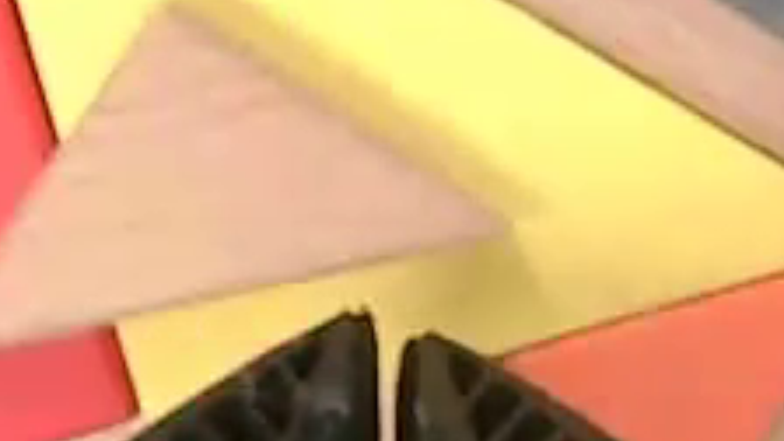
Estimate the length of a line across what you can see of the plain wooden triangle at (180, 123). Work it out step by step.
Actual size ≈ 2.5 cm
Edge pixels: (156, 14), (218, 294)
Size in pixels = √((218 - 156)² + (294 - 14)²) = 287 px
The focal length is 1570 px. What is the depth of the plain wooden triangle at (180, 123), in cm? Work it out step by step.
Depth = focal length × actual size / size in pixels = 1570 × 2.5 / 287 = 13.7 cm
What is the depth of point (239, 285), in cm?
14.0
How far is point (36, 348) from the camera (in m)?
0.140
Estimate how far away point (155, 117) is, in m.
0.138
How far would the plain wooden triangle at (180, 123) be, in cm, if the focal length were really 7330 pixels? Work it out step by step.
Depth = focal length × actual size / size in pixels = 7330 × 2.5 / 287 = 63.9 cm
